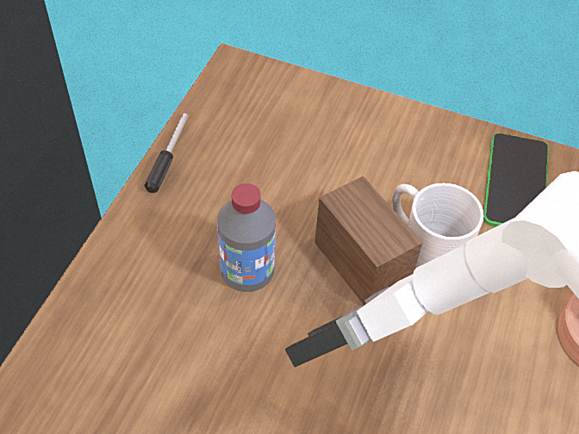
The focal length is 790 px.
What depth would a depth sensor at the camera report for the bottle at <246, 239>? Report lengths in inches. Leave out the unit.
32.5

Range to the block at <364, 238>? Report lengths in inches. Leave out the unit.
33.3

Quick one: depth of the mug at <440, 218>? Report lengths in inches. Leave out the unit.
36.7

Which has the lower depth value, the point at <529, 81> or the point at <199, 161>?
point at <199, 161>

